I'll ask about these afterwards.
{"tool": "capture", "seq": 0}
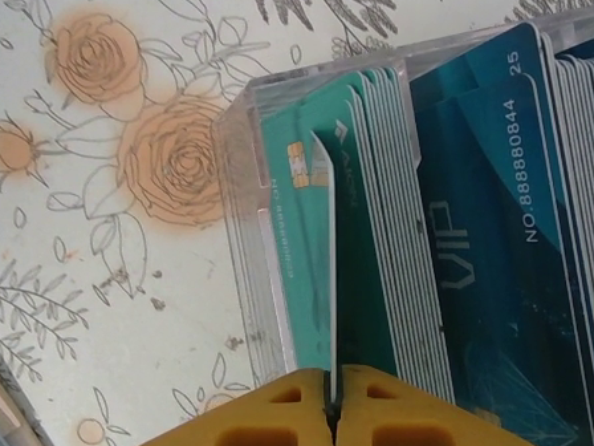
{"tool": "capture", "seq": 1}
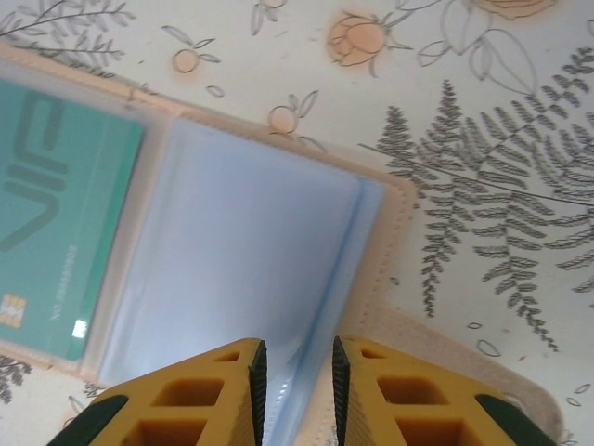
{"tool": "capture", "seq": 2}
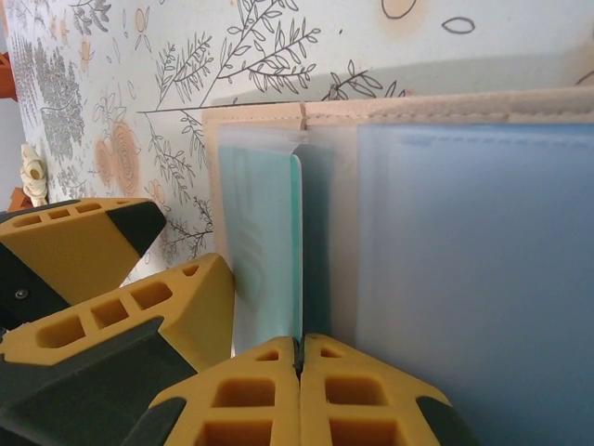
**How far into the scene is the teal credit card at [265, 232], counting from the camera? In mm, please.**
108

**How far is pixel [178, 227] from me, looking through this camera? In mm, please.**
171

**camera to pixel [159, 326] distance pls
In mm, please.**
92

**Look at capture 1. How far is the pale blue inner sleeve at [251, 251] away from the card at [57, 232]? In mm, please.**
68

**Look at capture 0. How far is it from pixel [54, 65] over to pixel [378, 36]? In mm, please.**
100

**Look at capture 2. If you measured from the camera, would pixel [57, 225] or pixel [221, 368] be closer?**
pixel [221, 368]

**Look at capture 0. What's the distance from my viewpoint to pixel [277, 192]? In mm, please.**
116

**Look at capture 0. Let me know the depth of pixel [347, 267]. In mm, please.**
107

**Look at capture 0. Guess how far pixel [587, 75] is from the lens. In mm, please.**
86

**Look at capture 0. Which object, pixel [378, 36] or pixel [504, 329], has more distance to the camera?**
pixel [378, 36]

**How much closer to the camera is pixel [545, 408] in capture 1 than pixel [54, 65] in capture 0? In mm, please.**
39

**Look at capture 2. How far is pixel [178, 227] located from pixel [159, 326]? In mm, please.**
85

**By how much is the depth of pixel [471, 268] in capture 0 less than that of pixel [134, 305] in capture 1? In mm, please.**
22

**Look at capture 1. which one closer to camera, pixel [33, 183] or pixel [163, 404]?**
pixel [163, 404]

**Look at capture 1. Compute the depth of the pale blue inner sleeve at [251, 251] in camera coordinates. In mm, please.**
125

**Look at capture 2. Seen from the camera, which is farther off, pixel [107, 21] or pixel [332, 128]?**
pixel [107, 21]

